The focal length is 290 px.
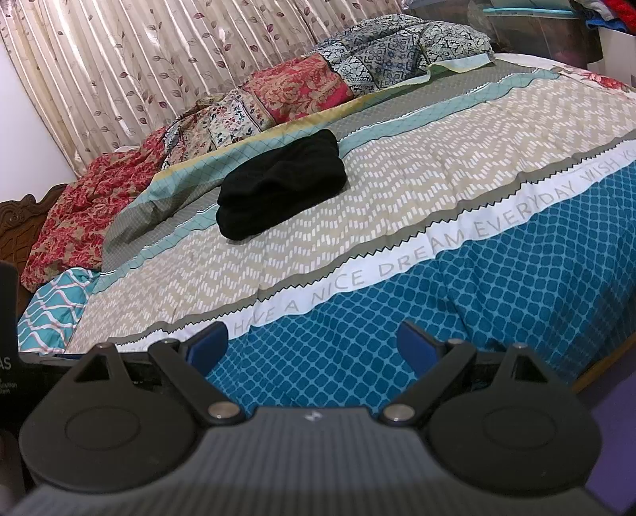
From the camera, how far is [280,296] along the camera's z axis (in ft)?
1.098

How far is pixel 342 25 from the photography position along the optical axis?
45.37 inches

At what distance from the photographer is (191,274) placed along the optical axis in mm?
490

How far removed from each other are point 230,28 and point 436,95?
1109 millimetres

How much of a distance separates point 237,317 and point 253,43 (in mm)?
1372

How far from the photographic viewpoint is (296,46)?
3.922 feet

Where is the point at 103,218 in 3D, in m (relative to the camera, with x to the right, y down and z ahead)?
(-0.763, -0.134, 0.898)

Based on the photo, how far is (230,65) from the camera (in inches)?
46.90

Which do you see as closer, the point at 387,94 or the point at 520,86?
the point at 520,86

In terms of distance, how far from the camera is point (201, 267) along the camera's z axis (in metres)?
0.488

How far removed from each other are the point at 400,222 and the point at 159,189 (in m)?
0.772

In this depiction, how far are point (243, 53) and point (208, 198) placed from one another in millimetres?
941

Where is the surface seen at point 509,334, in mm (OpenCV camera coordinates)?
(146, 58, 177)

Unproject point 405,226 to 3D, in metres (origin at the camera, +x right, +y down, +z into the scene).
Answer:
(0.102, -0.031, 0.311)

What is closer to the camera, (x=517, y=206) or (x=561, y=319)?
(x=561, y=319)

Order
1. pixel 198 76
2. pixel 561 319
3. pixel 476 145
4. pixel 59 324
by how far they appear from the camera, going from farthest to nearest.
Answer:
1. pixel 198 76
2. pixel 59 324
3. pixel 476 145
4. pixel 561 319

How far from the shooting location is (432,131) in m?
0.454

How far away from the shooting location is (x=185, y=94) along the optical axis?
1220 millimetres

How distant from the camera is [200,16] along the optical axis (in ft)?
3.293

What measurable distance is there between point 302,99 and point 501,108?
52.1 cm

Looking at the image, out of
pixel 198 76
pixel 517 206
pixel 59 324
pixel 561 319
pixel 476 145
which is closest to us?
pixel 561 319

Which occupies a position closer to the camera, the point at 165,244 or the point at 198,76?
the point at 165,244

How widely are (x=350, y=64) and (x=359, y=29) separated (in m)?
0.279
